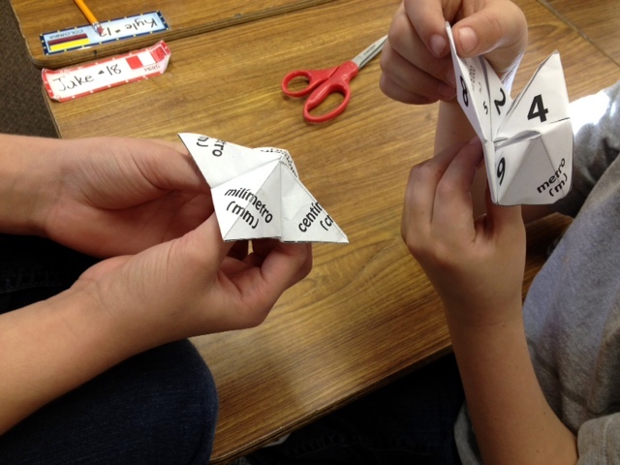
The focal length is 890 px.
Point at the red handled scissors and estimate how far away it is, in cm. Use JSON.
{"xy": [329, 82], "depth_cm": 85.0}
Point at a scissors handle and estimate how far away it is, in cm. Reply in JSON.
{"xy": [329, 89], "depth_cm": 85.1}
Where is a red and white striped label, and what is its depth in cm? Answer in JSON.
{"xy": [106, 73], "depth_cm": 84.4}
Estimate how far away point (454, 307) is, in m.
0.69
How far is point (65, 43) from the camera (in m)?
0.86
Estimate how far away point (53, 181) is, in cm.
70.2
